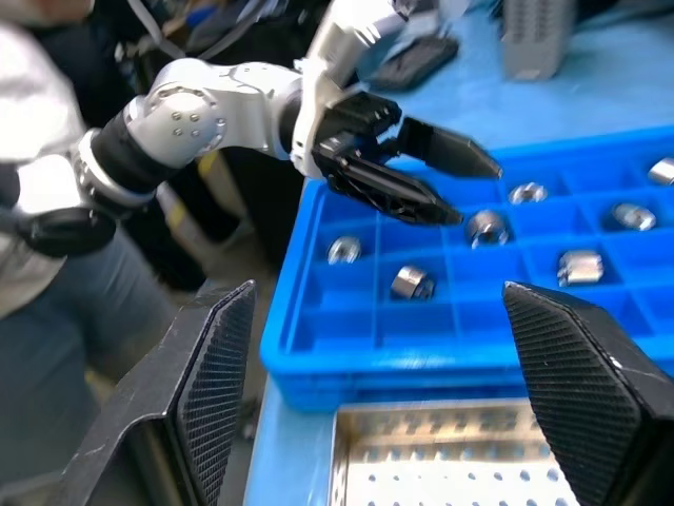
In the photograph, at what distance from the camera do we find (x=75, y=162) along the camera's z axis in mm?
282

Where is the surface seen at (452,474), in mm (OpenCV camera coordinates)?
(63, 116, 218)

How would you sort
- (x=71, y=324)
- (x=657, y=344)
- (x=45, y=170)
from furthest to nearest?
1. (x=71, y=324)
2. (x=45, y=170)
3. (x=657, y=344)

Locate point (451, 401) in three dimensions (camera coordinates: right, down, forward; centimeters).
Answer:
(7.0, 8.6, 24.5)

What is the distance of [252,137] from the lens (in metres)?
0.277

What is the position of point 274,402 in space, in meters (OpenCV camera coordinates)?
(-0.038, 0.096, 0.270)

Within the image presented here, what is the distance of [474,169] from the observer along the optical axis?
25.7cm

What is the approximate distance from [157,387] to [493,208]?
310 millimetres

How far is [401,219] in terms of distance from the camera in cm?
23.7

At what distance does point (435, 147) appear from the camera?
265 millimetres

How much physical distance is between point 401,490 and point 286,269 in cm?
15.7

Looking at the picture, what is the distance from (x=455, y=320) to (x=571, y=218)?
0.460 ft

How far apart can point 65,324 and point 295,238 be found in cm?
38.5

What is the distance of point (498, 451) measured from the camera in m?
0.221

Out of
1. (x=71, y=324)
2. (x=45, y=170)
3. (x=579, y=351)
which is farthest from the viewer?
(x=71, y=324)

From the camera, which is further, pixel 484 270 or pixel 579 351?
pixel 484 270

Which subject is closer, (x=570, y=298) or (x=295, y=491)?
(x=570, y=298)

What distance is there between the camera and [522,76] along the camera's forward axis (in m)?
0.564

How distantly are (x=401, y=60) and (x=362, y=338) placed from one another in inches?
21.74

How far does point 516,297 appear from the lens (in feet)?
0.318

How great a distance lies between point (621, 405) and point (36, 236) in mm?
315

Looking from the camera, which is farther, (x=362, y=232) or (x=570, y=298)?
(x=362, y=232)

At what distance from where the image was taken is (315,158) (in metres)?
0.242
